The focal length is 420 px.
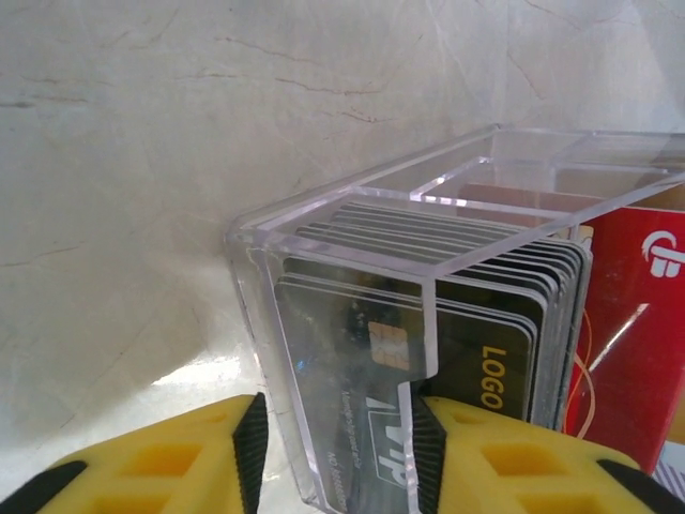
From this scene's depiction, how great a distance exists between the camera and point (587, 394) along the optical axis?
111 millimetres

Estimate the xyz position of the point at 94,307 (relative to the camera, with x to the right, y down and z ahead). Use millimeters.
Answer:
(-49, 10, 84)

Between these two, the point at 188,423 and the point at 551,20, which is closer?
the point at 188,423

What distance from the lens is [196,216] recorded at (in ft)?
0.29

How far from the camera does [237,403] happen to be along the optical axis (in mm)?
83

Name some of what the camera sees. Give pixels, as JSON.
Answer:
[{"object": "clear acrylic rack", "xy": [258, 320]}]

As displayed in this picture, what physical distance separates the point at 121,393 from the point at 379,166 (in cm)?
8.4

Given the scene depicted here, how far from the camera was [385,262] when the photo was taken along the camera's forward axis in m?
0.08

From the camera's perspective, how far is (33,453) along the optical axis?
0.09 meters

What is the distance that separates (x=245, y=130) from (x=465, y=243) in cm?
5.1

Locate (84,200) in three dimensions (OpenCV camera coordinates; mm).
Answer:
(-47, -11, 77)

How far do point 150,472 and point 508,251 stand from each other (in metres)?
0.07

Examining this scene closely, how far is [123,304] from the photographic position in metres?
0.09

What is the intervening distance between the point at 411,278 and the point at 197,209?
0.05 m

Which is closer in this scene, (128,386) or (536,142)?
(128,386)

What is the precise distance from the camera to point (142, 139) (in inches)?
3.12

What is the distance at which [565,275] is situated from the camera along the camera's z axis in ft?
0.24

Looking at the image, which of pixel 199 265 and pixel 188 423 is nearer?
pixel 188 423
